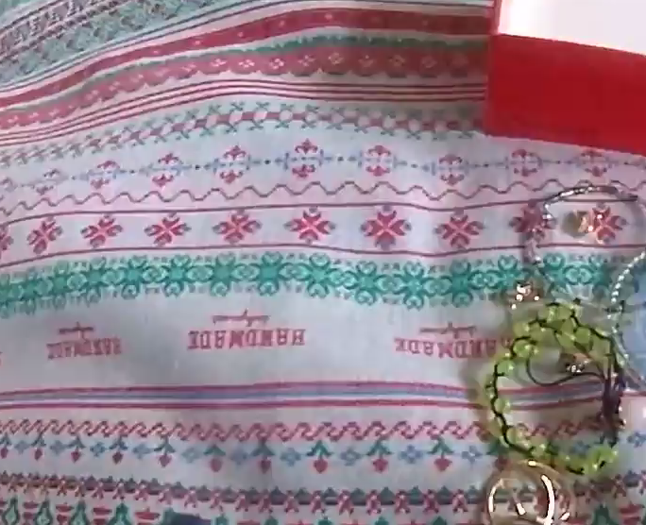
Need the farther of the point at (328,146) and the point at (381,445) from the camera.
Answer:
The point at (328,146)
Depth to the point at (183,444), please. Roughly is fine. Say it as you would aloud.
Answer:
Nineteen centimetres
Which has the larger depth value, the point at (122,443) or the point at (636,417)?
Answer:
The point at (122,443)
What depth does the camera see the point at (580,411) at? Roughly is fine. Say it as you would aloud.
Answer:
Seventeen centimetres
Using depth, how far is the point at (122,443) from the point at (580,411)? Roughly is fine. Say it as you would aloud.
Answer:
Sixteen centimetres
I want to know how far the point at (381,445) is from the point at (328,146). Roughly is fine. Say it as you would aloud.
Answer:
Twelve centimetres
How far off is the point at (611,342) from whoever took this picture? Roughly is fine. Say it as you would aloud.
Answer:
Eighteen centimetres
